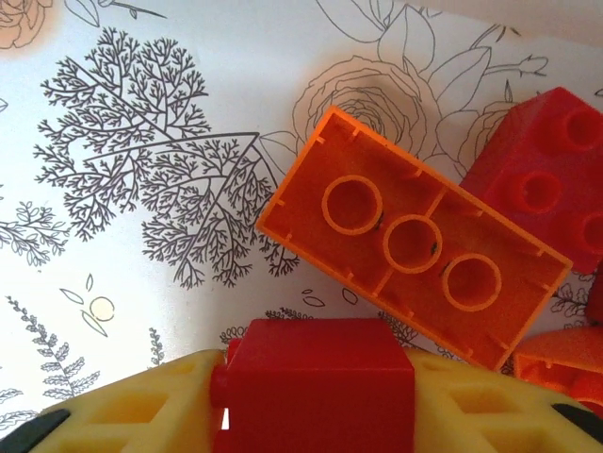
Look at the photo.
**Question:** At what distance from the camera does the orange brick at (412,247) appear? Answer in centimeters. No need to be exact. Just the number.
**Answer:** 9

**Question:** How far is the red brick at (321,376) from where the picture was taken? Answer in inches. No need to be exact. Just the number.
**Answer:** 3

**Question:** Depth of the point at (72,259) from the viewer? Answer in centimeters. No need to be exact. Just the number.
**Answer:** 11

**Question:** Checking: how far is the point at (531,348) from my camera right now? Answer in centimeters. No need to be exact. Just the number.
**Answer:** 10

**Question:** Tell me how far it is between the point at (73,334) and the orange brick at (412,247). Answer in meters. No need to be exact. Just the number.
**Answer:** 0.10

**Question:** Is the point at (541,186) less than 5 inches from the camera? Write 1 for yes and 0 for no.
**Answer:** 1

